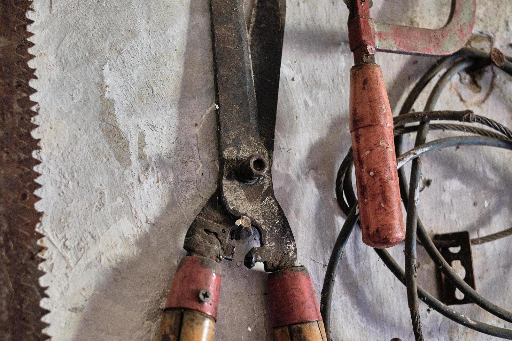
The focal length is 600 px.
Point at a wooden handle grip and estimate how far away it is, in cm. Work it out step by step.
Location: (375, 158)
Edge pixels: (364, 64), (384, 247)
Size in the image = sqrt((384 - 364)^2 + (247 - 64)^2) = 184 px
Physical size ≈ 11.5 cm
Distance = focal length * physical size / size in the image = 600 * 11.5 / 184 = 37.5 cm
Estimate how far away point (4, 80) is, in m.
0.36
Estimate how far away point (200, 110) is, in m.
0.41
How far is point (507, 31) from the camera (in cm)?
55.1
